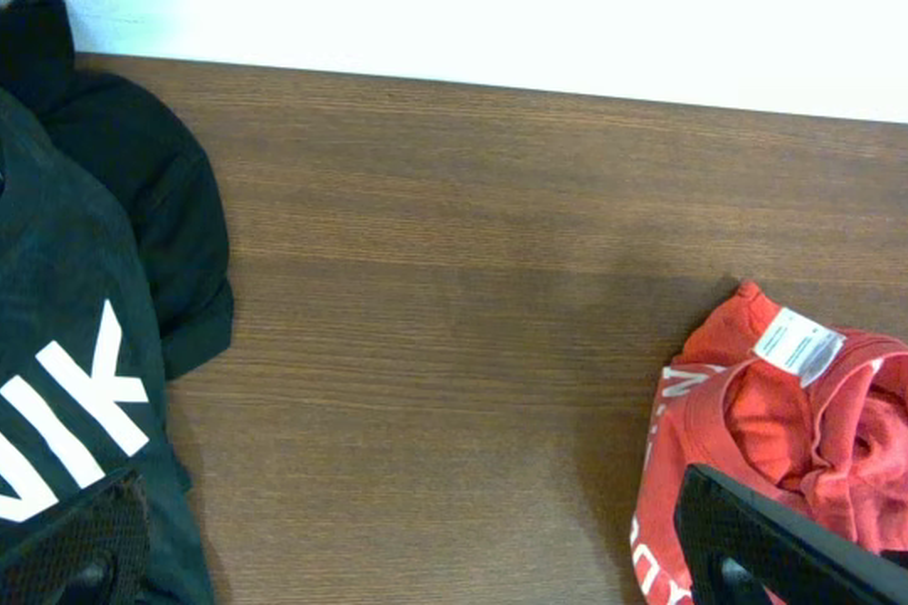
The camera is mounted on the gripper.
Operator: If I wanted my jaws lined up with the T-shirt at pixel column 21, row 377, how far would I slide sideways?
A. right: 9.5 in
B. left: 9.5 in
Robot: B
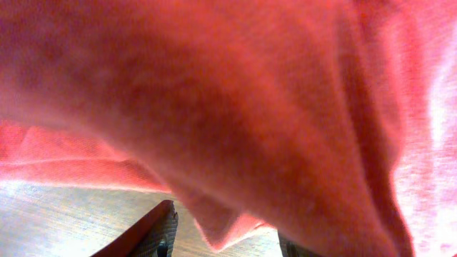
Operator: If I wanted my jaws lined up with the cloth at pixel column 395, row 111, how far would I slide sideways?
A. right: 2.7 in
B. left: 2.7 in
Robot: A
